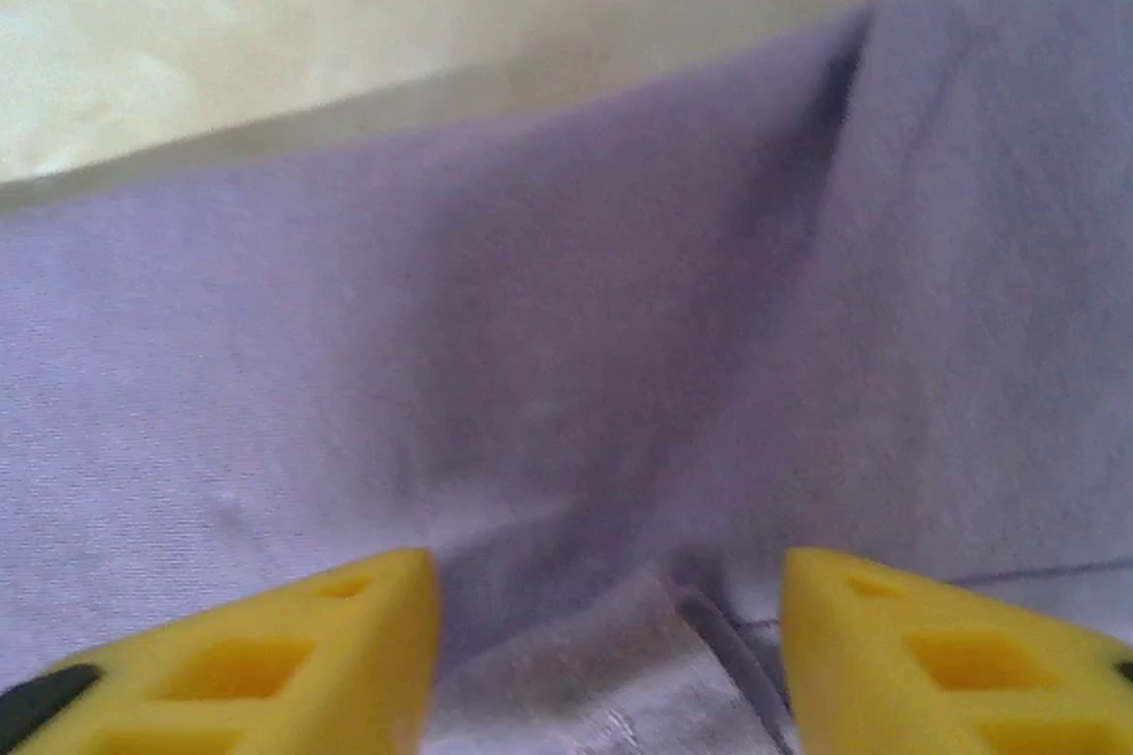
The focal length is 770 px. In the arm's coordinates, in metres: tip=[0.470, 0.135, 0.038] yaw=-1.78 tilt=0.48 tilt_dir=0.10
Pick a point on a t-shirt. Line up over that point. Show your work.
T-shirt: pixel (625, 387)
Going straight down, the gripper lands at: (634, 527)
Offset right in the picture ≈ 0.000 m
Offset up in the picture ≈ 0.021 m
Picture right, in the arm's axes = (cos(yaw), sin(yaw)) = (cos(-1.78), sin(-1.78)) = (-0.208, -0.978)
Picture up, in the arm's axes = (-sin(yaw), cos(yaw)) = (0.978, -0.208)
Move = offset right * picture right + offset up * picture up = 0.000 * (-0.208, -0.978) + 0.021 * (0.978, -0.208) = (0.021, -0.004) m
New position = tip + move = (0.470, 0.135) + (0.021, -0.004) = (0.491, 0.131) m
Length of the move = sqrt(0.021^2 + (-0.004)^2) = 0.021 m
Already lined up (within 0.02 m)? 0.021 >= 0.02, so no
